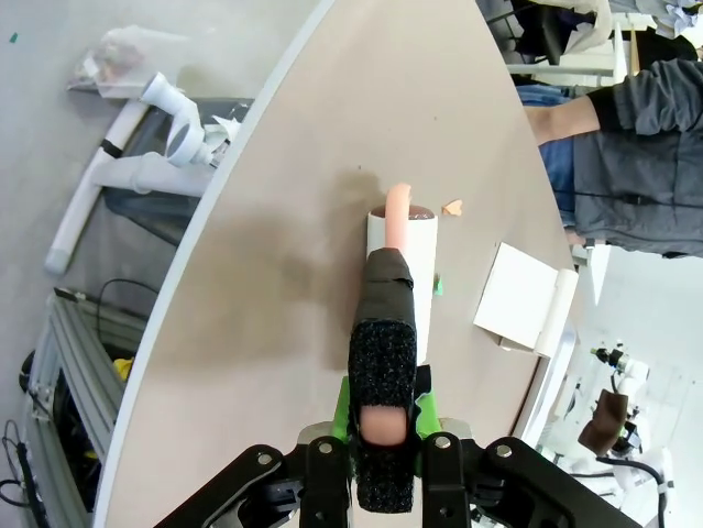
* **camera-to-spot at pixel (x=33, y=385) distance:** 660 millimeters
* **extra camera distance the spot at pixel (x=361, y=149) compared to the spot at pixel (x=361, y=429):** 140 millimeters
* **measured depth of the spot at pixel (x=70, y=274):** 804 millimeters
* **camera proximity the spot at pixel (x=278, y=173) vs the spot at pixel (x=502, y=144):** The spot at pixel (x=278, y=173)
